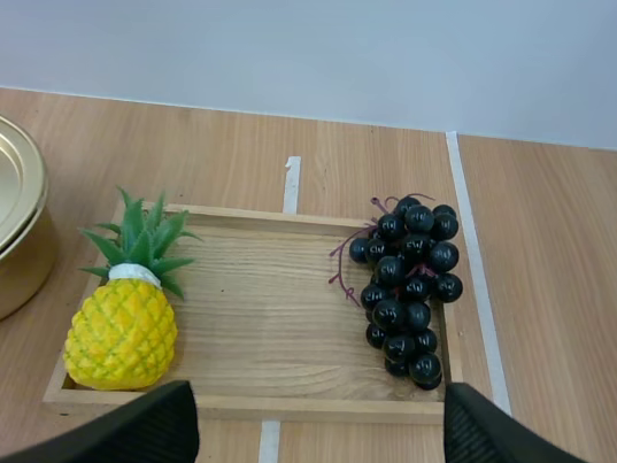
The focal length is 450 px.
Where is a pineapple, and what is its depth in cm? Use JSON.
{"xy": [121, 338], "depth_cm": 24.5}
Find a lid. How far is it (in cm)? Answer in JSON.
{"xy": [21, 163], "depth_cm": 29.1}
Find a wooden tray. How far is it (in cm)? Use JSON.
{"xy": [271, 347], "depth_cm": 31.5}
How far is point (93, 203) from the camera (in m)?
0.369
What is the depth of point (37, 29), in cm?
37.9
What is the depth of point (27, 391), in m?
0.285
